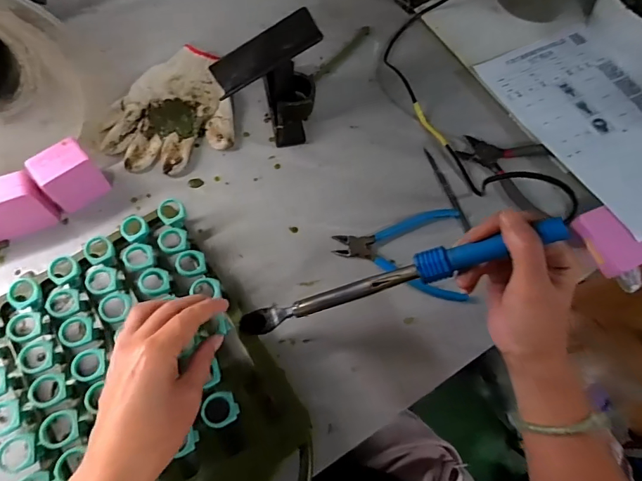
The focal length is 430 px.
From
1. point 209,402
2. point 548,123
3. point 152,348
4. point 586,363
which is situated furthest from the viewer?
point 586,363

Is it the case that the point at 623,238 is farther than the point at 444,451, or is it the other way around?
the point at 444,451

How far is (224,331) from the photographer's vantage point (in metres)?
0.38

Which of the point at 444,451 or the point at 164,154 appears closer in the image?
the point at 164,154

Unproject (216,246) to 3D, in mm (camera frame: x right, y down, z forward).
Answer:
(-115, 5, 476)

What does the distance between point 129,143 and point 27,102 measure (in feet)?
0.41

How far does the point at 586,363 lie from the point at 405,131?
0.56 meters

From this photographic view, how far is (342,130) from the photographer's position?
55.7cm

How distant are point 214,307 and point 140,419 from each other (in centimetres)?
10.4

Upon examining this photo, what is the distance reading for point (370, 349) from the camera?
45.1 cm

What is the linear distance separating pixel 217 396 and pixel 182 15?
524 millimetres

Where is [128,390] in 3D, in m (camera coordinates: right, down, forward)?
(-0.127, 0.098, 0.290)

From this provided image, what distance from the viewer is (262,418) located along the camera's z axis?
0.39m

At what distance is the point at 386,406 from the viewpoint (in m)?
0.44

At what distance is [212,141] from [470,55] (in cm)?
39.3

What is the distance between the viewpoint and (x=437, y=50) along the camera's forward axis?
618 mm

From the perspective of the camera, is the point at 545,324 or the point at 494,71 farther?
the point at 494,71

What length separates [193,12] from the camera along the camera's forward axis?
1.964 ft

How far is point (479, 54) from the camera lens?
608 mm

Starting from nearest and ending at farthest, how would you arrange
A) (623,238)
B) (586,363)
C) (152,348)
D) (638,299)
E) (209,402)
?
(152,348) → (209,402) → (623,238) → (638,299) → (586,363)

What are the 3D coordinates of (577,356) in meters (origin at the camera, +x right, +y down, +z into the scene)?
(0.463, 0.206, 0.811)

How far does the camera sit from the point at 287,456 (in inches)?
14.86
